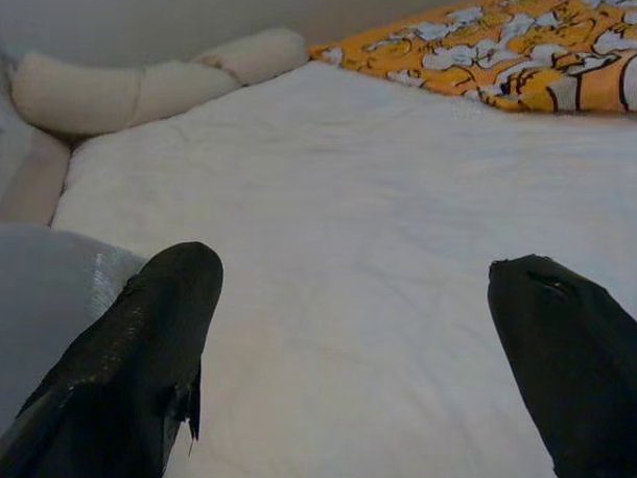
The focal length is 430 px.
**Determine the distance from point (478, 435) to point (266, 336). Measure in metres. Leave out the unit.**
0.196

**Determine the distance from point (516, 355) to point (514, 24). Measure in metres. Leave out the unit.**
1.206

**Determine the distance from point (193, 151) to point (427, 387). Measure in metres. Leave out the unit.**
0.669

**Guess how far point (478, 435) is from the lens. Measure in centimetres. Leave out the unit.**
29.5

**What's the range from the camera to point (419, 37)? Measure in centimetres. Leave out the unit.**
115.0

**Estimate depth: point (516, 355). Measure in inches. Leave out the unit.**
3.5

